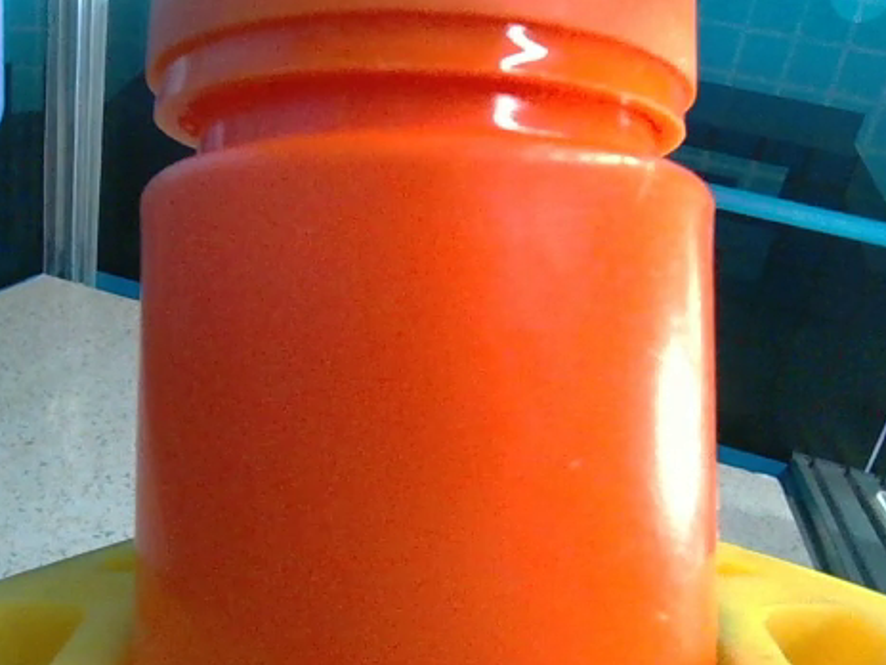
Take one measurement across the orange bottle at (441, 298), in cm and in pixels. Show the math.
True size ≈ 4.6 cm
Edge pixels: (142, 298), (711, 298)
Apparent size = 711 − 142 = 569 px
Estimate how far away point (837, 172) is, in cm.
58.3
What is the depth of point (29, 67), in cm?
67.6
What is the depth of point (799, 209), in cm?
59.7
